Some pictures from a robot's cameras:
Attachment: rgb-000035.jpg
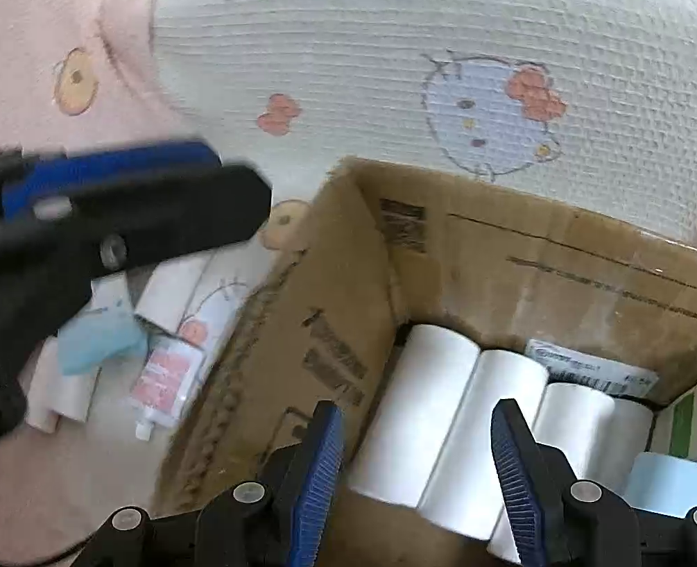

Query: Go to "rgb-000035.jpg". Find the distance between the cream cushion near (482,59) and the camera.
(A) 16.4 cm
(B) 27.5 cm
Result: (B)
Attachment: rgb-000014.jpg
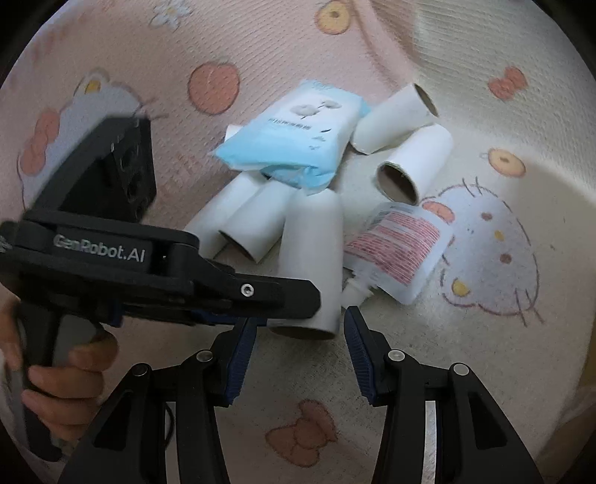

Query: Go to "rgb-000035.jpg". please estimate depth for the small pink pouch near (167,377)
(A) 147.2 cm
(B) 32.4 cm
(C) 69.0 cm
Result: (B)
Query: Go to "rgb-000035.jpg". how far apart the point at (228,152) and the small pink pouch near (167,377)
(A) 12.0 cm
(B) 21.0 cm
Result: (B)
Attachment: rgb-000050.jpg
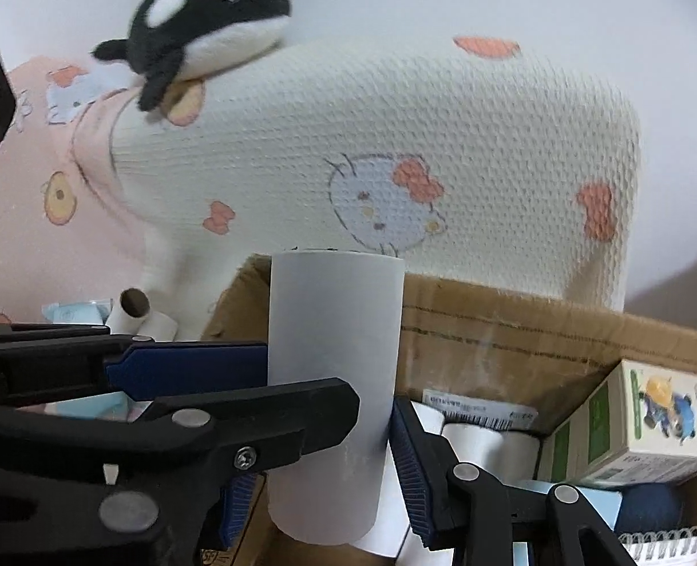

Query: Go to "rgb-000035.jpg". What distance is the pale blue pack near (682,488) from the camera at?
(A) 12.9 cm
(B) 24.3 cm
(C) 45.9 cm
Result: (A)
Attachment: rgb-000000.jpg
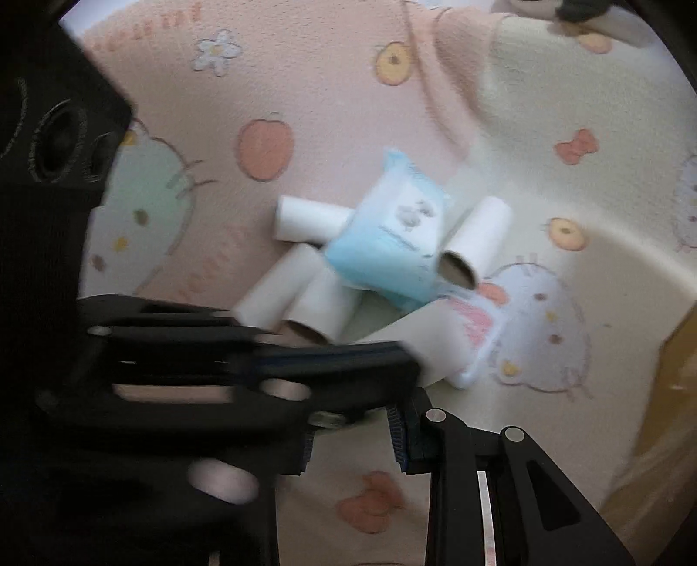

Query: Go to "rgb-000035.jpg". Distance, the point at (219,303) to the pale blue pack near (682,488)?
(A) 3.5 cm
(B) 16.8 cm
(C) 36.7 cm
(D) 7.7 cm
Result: (C)
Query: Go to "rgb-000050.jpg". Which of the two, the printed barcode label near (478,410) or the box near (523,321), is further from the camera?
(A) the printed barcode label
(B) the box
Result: (A)
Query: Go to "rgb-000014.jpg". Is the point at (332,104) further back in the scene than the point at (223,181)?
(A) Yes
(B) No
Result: (B)
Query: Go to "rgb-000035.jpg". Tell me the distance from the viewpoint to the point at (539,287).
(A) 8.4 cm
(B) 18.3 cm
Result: (B)
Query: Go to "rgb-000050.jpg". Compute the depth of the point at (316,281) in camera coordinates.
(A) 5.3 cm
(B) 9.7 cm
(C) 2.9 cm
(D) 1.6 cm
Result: (B)
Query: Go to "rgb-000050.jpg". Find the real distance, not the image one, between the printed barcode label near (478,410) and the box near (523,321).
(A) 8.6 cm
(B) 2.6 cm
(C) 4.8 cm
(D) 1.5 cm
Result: (A)
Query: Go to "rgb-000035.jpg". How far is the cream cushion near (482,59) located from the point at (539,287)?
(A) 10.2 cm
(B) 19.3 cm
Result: (B)
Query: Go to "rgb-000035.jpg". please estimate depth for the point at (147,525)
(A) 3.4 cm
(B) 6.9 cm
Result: (B)
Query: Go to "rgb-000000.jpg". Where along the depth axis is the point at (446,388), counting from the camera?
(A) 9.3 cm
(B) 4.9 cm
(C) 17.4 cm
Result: (C)
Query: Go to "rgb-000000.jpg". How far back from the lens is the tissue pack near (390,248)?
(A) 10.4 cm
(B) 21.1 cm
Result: (B)
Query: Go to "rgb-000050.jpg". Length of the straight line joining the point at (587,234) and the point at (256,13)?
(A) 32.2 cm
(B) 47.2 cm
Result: (A)
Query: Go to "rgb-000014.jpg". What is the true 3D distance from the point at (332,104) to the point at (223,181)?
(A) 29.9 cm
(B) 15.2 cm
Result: (B)
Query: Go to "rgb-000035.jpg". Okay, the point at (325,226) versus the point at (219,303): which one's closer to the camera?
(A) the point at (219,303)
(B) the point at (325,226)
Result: (B)
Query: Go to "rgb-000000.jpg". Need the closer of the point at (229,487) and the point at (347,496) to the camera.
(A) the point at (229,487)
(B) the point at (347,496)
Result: (A)
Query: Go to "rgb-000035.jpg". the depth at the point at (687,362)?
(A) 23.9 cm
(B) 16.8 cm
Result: (B)
